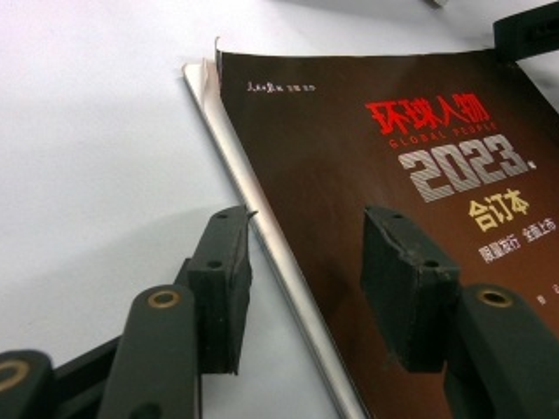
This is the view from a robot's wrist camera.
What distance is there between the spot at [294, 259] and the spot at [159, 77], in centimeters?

Just about 8.3 cm.

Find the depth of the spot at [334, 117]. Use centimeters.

I'd estimate 15.6 cm.

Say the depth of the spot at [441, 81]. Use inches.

Somewhere near 7.8 in.

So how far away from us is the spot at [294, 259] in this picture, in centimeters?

Estimated at 12.1 cm.

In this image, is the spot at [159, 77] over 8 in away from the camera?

No

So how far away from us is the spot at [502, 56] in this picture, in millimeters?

Roughly 229 mm.

